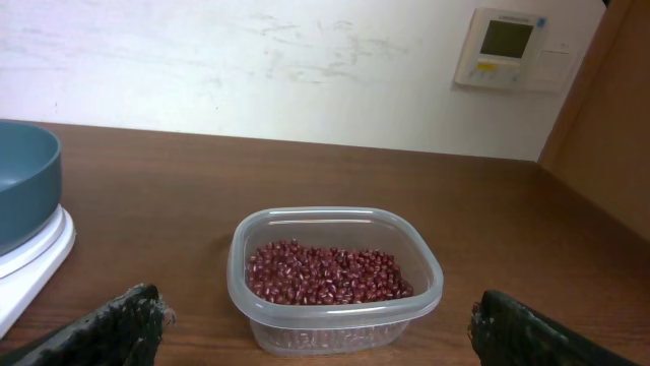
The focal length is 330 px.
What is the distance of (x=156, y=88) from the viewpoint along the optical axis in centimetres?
55.2

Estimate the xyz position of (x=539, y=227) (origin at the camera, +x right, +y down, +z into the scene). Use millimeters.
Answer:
(316, 65, 475)

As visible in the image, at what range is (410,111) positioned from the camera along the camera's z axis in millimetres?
622

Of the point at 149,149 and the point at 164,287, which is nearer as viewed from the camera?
the point at 164,287

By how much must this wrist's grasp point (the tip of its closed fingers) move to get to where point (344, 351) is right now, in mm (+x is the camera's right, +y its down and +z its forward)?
(18, 100, 168)

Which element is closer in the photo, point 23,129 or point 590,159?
point 23,129

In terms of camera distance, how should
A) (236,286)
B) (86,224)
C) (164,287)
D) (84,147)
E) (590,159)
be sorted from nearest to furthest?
(236,286) → (164,287) → (86,224) → (84,147) → (590,159)

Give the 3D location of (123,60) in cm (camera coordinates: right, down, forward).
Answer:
(-32.0, -19.6, 52.6)

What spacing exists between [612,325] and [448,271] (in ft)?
0.53

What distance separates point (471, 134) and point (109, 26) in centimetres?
66.3

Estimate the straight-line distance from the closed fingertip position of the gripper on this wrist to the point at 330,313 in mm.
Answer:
129

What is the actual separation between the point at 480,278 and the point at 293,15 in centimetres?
46.1

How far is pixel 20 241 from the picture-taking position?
261 mm

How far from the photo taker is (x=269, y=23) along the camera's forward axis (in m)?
0.53

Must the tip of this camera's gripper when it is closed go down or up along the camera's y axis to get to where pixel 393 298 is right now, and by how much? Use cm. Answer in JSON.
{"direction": "down", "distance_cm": 6.0}

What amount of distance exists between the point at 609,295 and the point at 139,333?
475 millimetres

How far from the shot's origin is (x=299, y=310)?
211 mm

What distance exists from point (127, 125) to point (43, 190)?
0.35 meters

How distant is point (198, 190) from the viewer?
44.3 cm

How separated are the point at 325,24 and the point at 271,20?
8.7 centimetres

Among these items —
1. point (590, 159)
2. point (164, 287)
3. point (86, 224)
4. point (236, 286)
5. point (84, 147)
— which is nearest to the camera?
point (236, 286)

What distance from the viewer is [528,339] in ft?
0.24

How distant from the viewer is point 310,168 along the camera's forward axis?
54.0cm

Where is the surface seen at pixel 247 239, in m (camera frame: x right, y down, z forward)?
(-0.063, 0.048, 0.276)

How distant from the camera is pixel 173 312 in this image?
27.8 cm

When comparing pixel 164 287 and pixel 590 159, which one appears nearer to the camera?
pixel 164 287

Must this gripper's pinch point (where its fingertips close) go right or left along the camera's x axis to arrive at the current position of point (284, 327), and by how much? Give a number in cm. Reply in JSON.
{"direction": "left", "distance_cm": 2.3}
